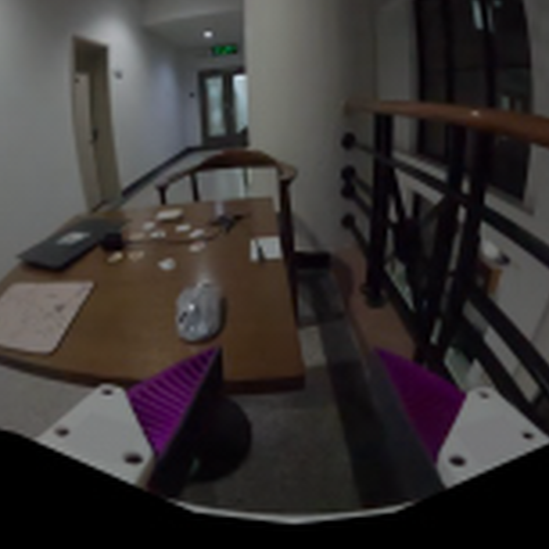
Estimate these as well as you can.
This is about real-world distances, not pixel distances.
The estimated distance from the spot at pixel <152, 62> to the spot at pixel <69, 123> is 277 cm.
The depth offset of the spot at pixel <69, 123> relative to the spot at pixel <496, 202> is -82 cm.
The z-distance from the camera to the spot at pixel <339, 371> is 129 cm.
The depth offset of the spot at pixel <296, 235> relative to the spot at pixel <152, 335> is 149 cm.
